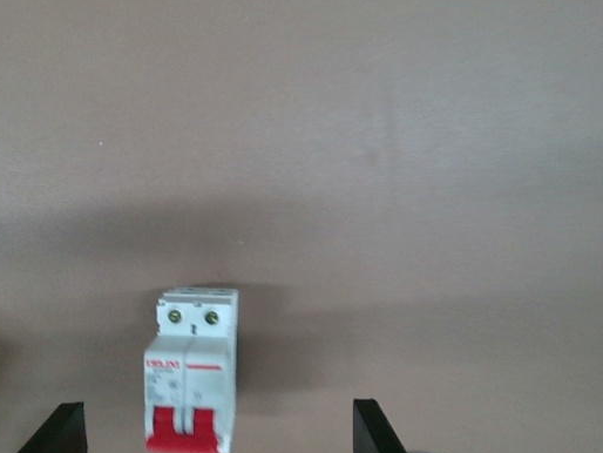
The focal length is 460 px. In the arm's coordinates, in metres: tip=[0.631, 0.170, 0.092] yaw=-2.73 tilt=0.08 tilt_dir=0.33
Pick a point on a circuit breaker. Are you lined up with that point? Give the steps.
Circuit breaker: at (190, 359)
Spot straight below the gripper: (230, 368)
Error right in the image ≈ -0.018 m
Error up in the image ≈ 0.004 m
Image right, in the arm's axes = (cos(yaw), sin(yaw)) = (cos(-2.73), sin(-2.73)) = (-0.916, -0.400)
Image up, in the arm's axes = (-sin(yaw), cos(yaw)) = (0.400, -0.916)
Move = error right * image right + error up * image up = -0.018 * (-0.916, -0.400) + 0.004 * (0.400, -0.916) = (0.018, 0.004) m
New position = tip + move = (0.631, 0.170) + (0.018, 0.004) = (0.649, 0.174) m
Length of the move = sqrt(0.018^2 + 0.004^2) = 0.018 m
Lined up (within 0.02 m)? 0.018 < 0.02, so yes
